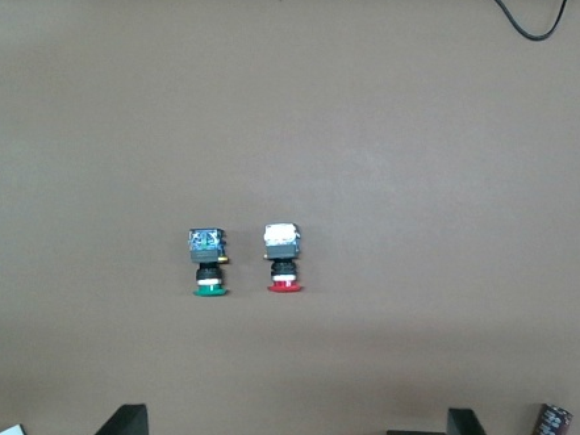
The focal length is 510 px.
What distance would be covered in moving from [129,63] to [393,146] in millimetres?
343

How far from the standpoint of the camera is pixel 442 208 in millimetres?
582

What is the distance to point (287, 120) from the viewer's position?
2.028 ft

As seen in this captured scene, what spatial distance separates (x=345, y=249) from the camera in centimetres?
59.9

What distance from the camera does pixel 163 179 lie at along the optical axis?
641mm

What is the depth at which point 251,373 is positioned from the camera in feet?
2.006

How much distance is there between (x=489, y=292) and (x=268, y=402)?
0.292 m

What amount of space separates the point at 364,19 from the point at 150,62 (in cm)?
26.8

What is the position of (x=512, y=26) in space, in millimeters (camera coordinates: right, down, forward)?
(259, -223, 578)

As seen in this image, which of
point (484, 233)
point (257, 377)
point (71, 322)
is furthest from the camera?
point (71, 322)

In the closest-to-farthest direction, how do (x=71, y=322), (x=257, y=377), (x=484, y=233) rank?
(x=484, y=233)
(x=257, y=377)
(x=71, y=322)

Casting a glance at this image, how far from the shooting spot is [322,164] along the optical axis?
0.608 m

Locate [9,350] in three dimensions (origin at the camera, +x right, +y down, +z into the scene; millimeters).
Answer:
(-351, 168, 665)

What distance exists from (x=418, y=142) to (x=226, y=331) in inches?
12.66

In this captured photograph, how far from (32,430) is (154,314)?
21.8cm

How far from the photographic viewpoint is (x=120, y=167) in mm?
651

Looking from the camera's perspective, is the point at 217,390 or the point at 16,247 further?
the point at 16,247

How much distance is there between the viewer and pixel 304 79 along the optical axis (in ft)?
2.024

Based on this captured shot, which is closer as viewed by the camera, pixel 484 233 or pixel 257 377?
pixel 484 233

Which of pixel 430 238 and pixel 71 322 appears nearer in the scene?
pixel 430 238

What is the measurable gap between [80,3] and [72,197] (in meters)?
0.245

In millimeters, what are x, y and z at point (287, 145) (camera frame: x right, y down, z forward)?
(-2, -86, 617)

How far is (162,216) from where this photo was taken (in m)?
0.639
